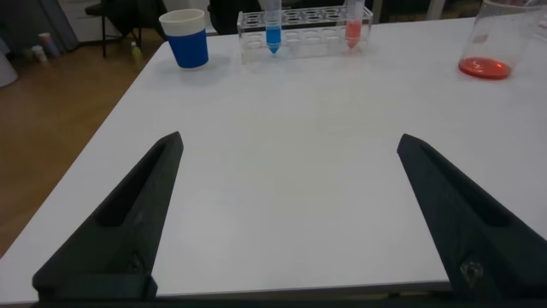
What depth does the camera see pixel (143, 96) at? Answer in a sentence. Pixel (143, 96) sits about 45.4 centimetres away.
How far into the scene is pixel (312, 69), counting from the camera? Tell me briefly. 48.5 centimetres or so.
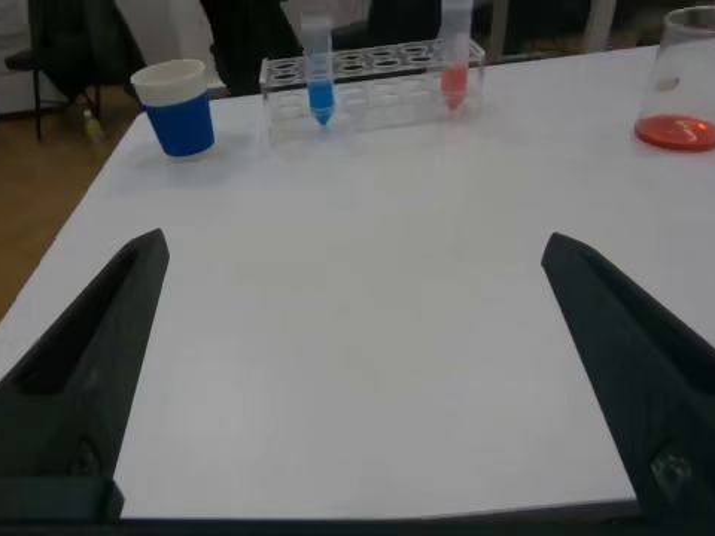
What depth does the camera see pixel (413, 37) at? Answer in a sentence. Pixel (413, 37) sits about 115.9 centimetres away.
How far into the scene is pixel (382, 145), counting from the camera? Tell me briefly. 51.9 centimetres or so.
